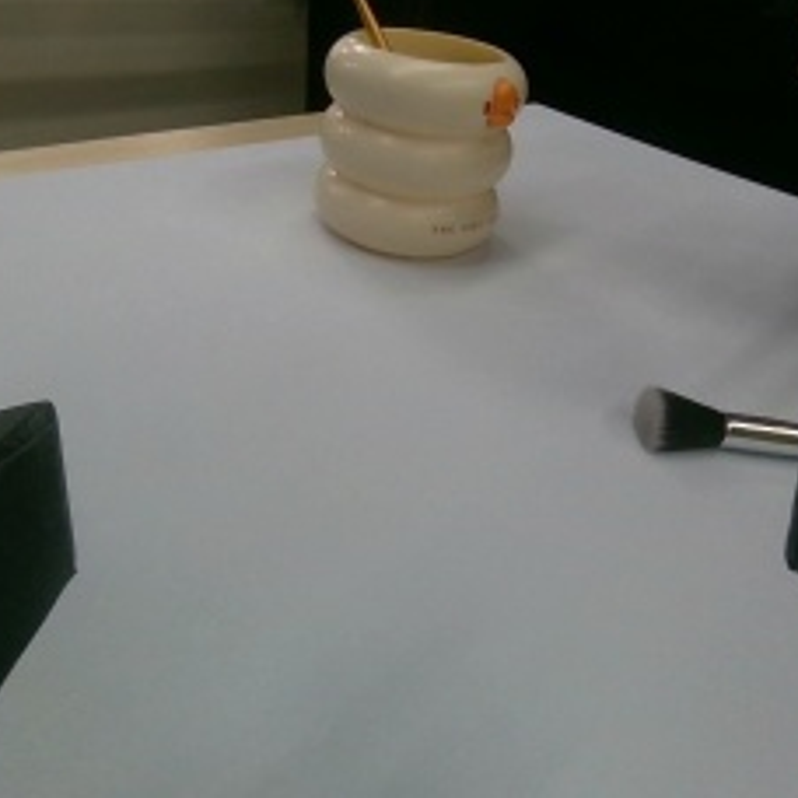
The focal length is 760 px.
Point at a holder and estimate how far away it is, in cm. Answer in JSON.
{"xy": [418, 138], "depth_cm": 36.1}
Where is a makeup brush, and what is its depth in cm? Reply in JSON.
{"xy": [701, 425], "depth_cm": 28.0}
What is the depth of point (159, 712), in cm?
17.7
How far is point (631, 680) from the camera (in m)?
0.198
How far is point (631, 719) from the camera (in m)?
0.189
